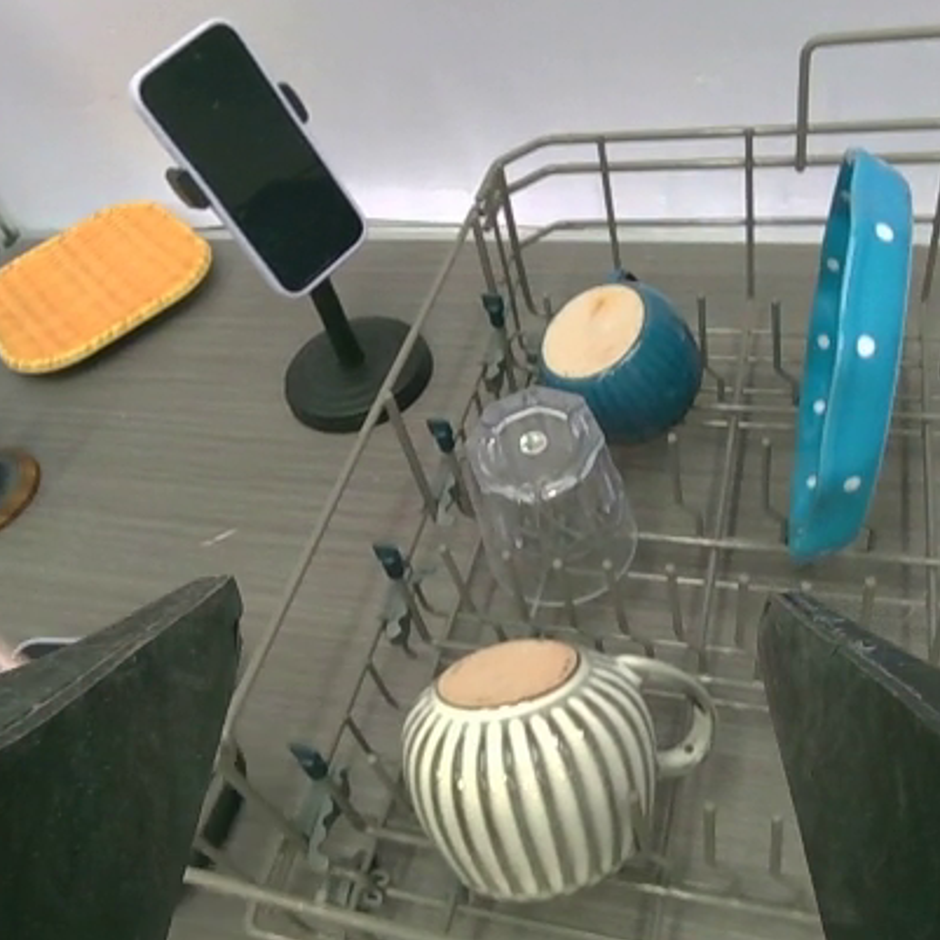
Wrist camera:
Operator: Pushing it toward the image centre, which direction does the black phone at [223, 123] go: left or right?
(A) right (B) left
Robot: (A)
Operator: Which direction should the striped mug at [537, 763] be pushed, toward the camera or away from the camera, so it ends up the same distance from the lens as the black phone?
(A) toward the camera (B) away from the camera
Robot: (B)
Operator: If I exchange the positions of the striped mug and the black phone, which way does the striped mug travel in this photo, left or right?
(A) left (B) right
Robot: (A)
Operator: Suppose the striped mug were placed in the black phone's spot. Would it appear larger in the camera image than it does now?
(A) yes (B) no
Robot: (B)
Operator: If y counts upward from the bottom of the image, does min(y of the striped mug, y of the black phone) equal the y of the striped mug?
(A) yes (B) no
Robot: (A)
